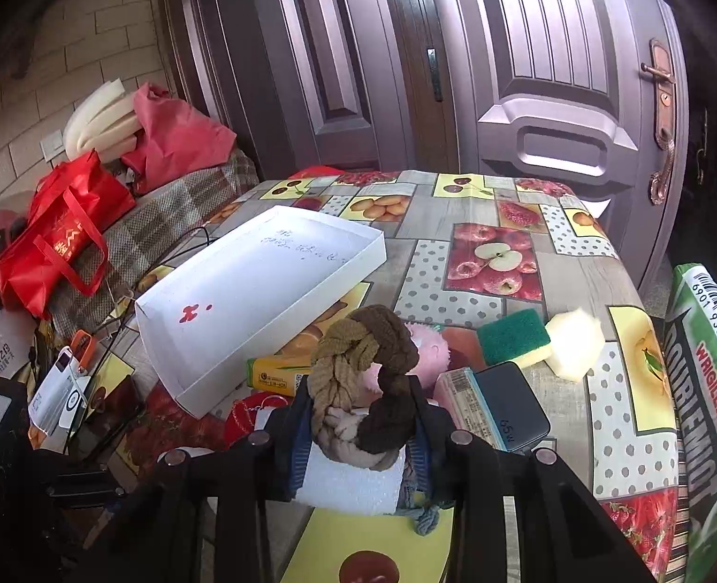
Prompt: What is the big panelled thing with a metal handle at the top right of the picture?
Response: A door

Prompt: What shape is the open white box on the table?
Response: Rectangular and shallow

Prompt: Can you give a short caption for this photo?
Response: A gripper reaches over a cluttered table with a fruit-patterned tablecloth, facing a pair of panelled doors.

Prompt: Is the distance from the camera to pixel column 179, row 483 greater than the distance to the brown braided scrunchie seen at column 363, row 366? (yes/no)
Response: No.

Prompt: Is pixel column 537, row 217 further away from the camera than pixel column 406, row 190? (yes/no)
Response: No.

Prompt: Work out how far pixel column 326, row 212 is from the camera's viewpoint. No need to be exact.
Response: 54cm.

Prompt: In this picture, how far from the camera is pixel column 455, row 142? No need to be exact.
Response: 64cm.

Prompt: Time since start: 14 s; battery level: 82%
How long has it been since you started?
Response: It has been 14 seconds since I started.

